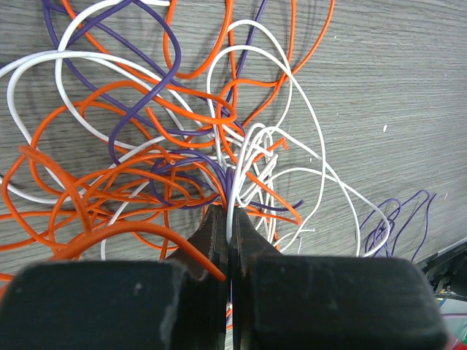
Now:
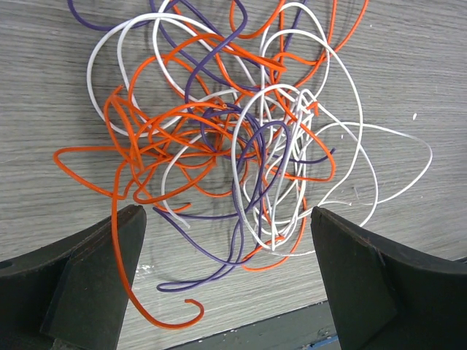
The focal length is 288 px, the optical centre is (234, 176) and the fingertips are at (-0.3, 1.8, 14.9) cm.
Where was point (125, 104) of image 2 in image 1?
[40, 161]
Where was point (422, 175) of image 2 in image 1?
[395, 185]
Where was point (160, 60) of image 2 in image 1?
[73, 110]
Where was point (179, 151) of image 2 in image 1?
[119, 208]
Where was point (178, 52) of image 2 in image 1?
[97, 96]
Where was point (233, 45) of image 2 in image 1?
[170, 81]
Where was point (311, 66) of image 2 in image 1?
[271, 88]
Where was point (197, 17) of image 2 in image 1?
[121, 44]
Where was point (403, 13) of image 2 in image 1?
[369, 20]
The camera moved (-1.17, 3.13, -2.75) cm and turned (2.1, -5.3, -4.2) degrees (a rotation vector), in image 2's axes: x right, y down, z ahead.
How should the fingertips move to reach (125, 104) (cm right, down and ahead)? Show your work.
In image 1: (40, 161)
Lens distortion: small
With the camera's turn undone = (40, 161) rotated by (-2.1, 5.3, 4.2) degrees = (78, 160)
Parallax in y = 160 − 104 = 56 px
Pixels from centre = 160 − 176 = -16 px
Depth = (focal length × move down − pixels from centre × move ahead) / parallax = (288 × 3.13 − (-16) × (-2.75)) / 56 = (901.44 − 44) / 56 = 857.44 / 56 = 15.3 cm
Right of the camera = (x − centre x) × depth / focal length = (125 − 234) × 15.3 / 288 = -5.8 cm
Down from the camera = (y − centre y) × depth / focal length = (104 − 176) × 15.3 / 288 = -3.8 cm
From the fingertips = (right, down, depth) − fingertips = (-5.8, -3.8, 15.3) − (-0.3, 1.8, 14.9) = (-5.5, -5.6, 0.4) cm
Would closing now pinch that exact spot? no
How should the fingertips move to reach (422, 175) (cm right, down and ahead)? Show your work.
In image 1: (395, 185)
Lens distortion: small
With the camera's turn undone = (395, 185) rotated by (-2.1, 5.3, 4.2) degrees = (431, 210)
Parallax in y = 210 − 175 = 35 px
Pixels from centre = 210 − 176 = 34 px
Depth = (focal length × move down − pixels from centre × move ahead) / parallax = (288 × 3.13 − 34 × (-2.75)) / 35 = (901.44 − (-93.5)) / 35 = 994.94 / 35 = 28.4 cm
Right of the camera ≈ 18.9 cm
Down from the camera ≈ -0.1 cm
From the fingertips = (right, down, depth) − fingertips = (18.9, -0.1, 28.4) − (-0.3, 1.8, 14.9) = (19.2, -1.9, 13.5) cm
Would closing now pinch that exact spot? no
